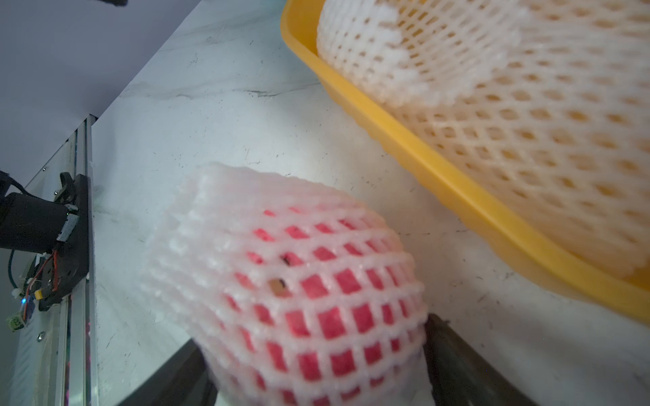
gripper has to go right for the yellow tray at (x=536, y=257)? Yes
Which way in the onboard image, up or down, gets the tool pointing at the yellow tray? Pointing the TCP at the yellow tray means moving it in the image up.
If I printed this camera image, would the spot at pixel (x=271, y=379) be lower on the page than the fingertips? Yes.
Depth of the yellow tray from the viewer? Seen from the camera, the yellow tray lies at a depth of 57 mm.
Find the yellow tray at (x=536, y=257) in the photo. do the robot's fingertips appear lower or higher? In the photo, the robot's fingertips appear lower than the yellow tray at (x=536, y=257).
